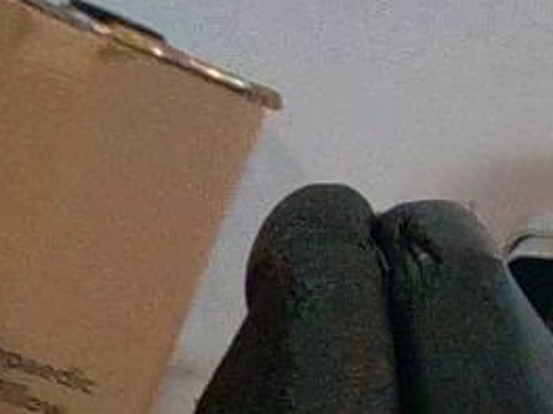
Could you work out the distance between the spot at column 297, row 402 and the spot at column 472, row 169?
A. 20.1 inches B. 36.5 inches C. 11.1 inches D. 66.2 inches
A
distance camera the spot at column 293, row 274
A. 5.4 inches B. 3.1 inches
B
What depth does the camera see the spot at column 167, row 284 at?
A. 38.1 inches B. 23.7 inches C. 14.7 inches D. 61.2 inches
C
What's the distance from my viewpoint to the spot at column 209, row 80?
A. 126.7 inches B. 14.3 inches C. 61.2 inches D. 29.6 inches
B
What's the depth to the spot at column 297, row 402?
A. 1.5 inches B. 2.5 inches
B
